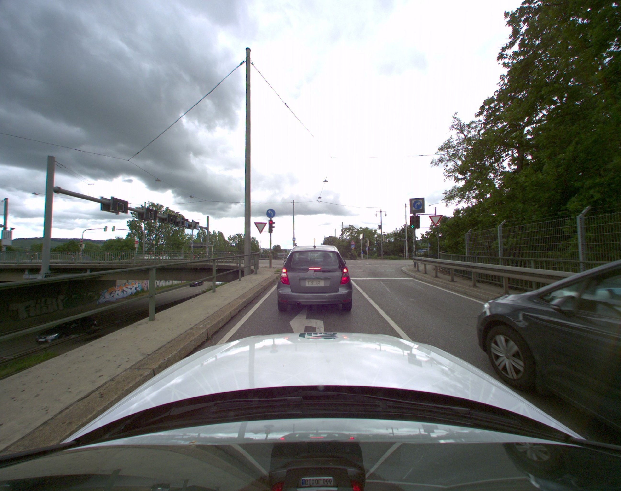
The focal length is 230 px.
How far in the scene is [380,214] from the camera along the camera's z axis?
29.3m

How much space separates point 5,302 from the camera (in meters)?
25.3

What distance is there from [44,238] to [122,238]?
54.8 metres

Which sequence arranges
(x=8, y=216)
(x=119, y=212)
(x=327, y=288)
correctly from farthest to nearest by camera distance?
1. (x=8, y=216)
2. (x=119, y=212)
3. (x=327, y=288)

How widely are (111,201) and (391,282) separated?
1008 inches

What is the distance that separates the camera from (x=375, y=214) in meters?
29.4

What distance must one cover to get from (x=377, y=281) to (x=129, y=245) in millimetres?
71471

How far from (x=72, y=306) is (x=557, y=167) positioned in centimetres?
5005

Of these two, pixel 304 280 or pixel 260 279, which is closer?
pixel 304 280

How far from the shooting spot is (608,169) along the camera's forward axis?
776 cm

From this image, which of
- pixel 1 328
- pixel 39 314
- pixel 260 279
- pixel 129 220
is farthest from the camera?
pixel 129 220

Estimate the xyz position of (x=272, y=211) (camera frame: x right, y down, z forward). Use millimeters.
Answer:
(-2841, -2142, 15516)

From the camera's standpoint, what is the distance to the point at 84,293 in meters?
34.0

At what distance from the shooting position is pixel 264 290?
7890 millimetres

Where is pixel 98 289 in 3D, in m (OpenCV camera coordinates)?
(-33.79, 7.05, 36.34)

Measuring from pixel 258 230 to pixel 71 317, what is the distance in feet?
104

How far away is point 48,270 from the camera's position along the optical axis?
16.6 metres

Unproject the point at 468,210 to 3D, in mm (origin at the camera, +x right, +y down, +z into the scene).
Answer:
(11102, -2419, 16797)

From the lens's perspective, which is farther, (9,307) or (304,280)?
(9,307)

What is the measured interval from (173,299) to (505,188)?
147 ft

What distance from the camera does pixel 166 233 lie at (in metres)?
75.7

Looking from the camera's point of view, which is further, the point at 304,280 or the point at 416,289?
the point at 416,289

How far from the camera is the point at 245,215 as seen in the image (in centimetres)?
1183
